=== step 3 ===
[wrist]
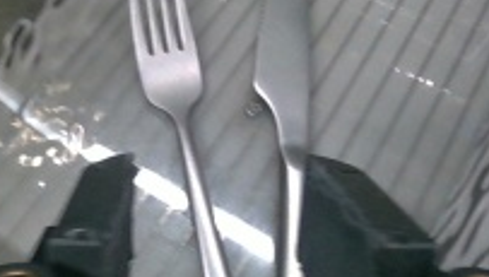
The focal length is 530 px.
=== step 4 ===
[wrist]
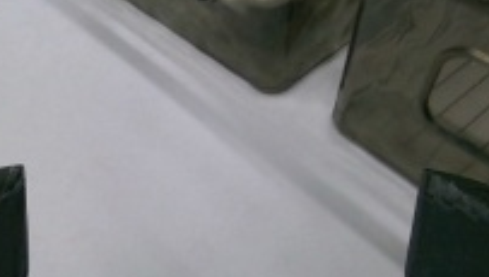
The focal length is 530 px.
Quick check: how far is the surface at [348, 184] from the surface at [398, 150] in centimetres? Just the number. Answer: 2.1
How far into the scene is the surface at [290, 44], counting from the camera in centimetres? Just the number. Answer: 21.4
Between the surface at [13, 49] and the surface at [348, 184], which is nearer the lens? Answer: surface at [348, 184]
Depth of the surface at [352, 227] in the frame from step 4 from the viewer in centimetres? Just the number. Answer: 19.1
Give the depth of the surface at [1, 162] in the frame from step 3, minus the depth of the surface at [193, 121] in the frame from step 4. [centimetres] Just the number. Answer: -3.9
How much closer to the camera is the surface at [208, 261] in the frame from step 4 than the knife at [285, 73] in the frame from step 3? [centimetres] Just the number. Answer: 2.9
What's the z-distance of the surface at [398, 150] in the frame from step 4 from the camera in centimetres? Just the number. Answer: 19.7
